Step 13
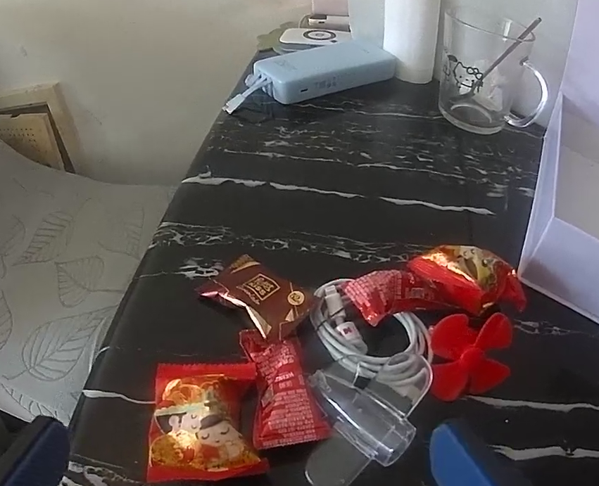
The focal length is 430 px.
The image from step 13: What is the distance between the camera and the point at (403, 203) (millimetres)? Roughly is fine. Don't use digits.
three hundred twenty-two millimetres
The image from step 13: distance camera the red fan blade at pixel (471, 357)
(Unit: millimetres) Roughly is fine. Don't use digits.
two hundred five millimetres
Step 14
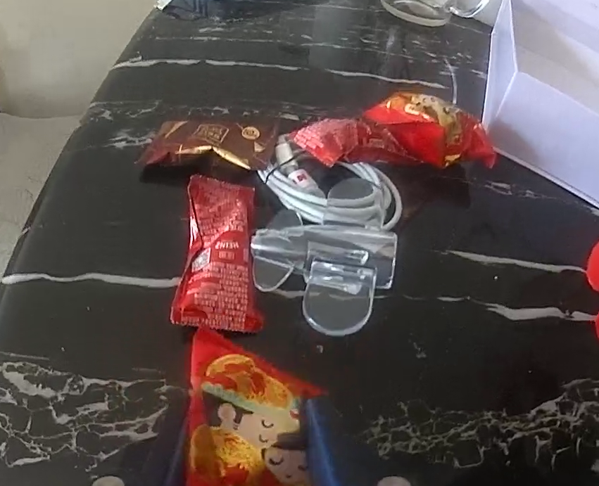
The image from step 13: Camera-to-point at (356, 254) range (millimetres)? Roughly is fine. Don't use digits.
two hundred eighty-five millimetres
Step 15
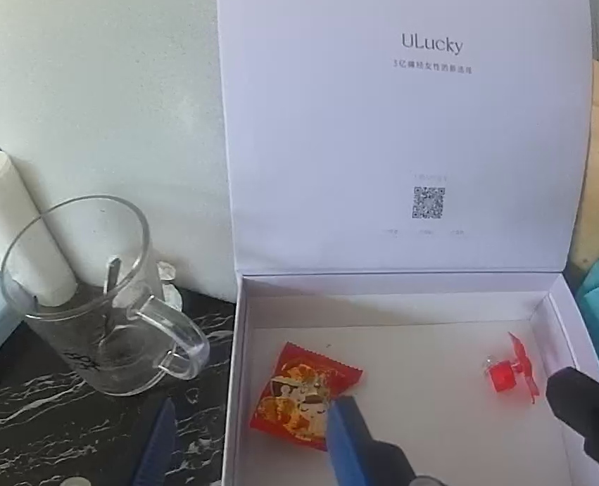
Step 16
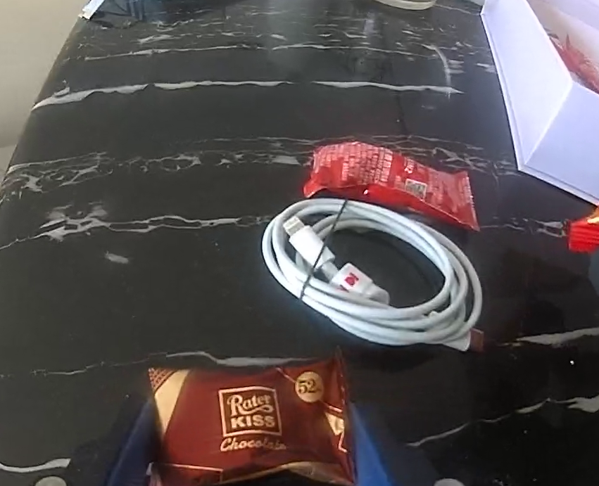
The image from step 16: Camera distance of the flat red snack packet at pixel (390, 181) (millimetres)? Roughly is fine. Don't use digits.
one hundred sixty-nine millimetres
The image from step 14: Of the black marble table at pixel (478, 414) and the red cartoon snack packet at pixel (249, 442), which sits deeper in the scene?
the black marble table
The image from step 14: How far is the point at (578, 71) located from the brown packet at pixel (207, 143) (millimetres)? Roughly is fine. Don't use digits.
four hundred millimetres
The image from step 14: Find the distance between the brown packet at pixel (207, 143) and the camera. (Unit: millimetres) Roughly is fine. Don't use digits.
two hundred twelve millimetres
